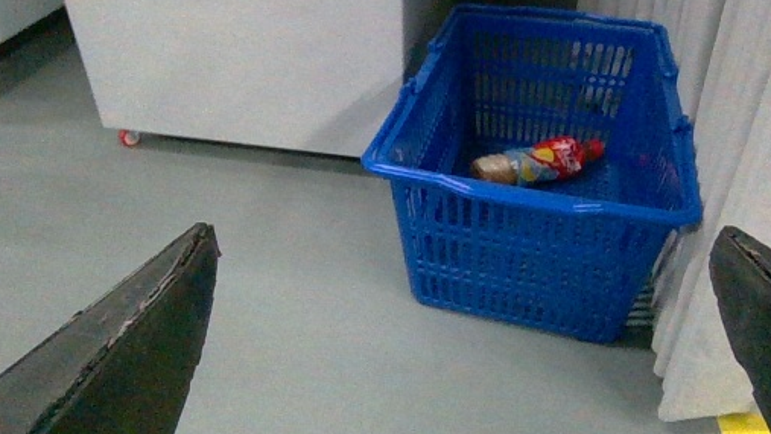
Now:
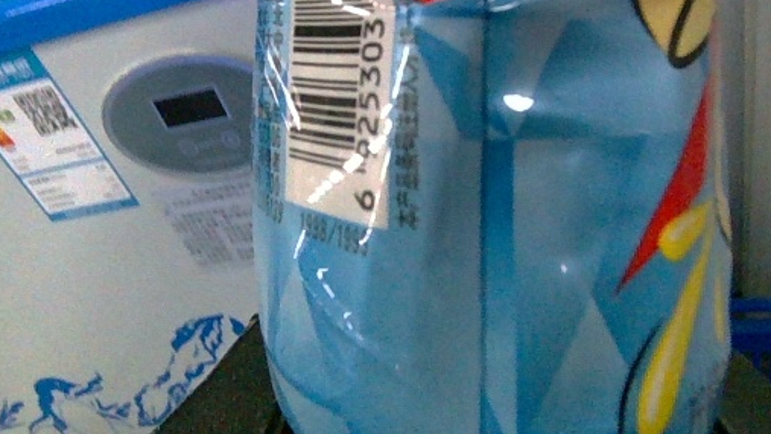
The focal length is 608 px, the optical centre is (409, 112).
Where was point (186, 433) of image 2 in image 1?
on the gripper
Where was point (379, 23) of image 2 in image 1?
out of view
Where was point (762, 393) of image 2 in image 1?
on the gripper
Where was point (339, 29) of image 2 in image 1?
out of view
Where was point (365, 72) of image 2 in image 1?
out of view
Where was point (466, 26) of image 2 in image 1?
out of view
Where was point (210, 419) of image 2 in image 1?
on the gripper
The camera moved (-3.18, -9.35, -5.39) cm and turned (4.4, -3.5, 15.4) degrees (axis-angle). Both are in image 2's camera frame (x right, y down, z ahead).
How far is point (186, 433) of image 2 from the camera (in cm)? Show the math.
In image 1: it moves with the camera, so can't triangulate
Depth by eye ≈ 6.1 cm
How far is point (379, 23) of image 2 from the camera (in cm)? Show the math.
In image 1: out of view, so can't triangulate
Depth by eye ≈ 6.1 cm
